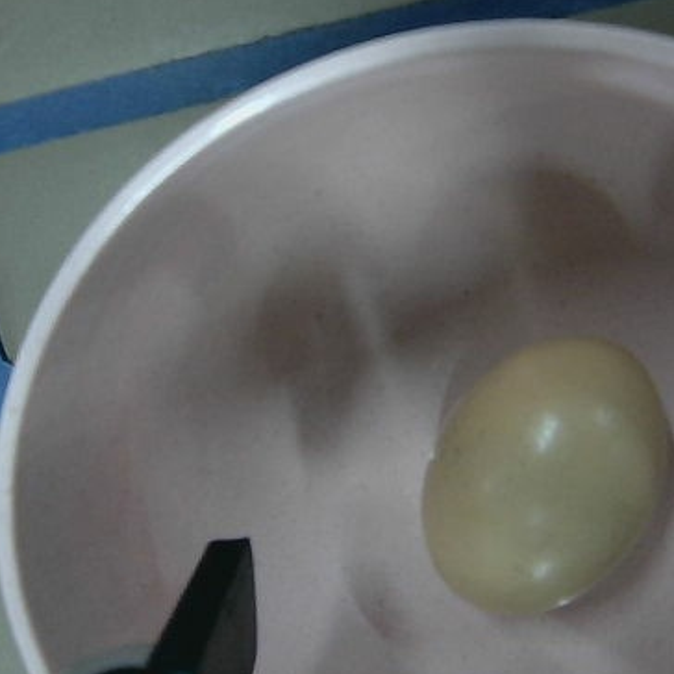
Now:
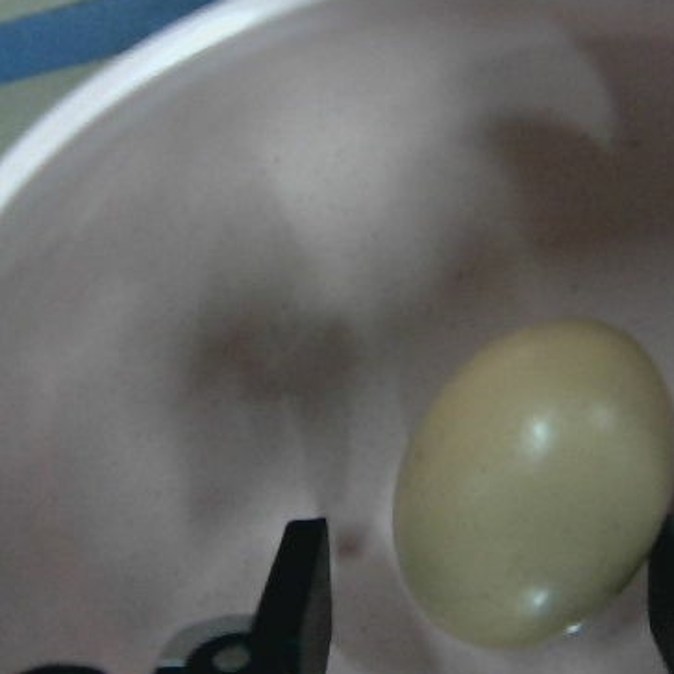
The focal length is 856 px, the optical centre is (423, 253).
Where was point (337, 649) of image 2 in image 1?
[359, 617]
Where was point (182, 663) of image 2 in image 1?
on the gripper
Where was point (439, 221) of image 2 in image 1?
[450, 246]
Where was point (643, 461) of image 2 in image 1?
[618, 444]
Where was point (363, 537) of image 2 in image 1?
[382, 521]
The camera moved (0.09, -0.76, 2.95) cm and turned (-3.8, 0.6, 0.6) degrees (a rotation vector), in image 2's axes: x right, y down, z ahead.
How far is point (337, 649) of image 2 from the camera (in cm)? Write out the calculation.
In image 1: (359, 617)
Lens distortion: small
Corrected for the turn = (359, 617) rotated by (3.8, -0.6, -0.6) degrees = (355, 553)
Parallax in y = 553 − 649 = -96 px
Pixels from centre = 553 − 253 = 300 px
Depth = (focal length × move down − pixels from centre × move ahead) ÷ parallax = (856 × (-0.76) − 300 × 2.95) ÷ (-96) = (-650.56 − 885) ÷ (-96) = -1535.56 ÷ (-96) = 16.0 cm
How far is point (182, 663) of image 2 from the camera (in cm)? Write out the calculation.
In image 1: it moves with the camera, so can't triangulate
Depth ≈ 11.0 cm
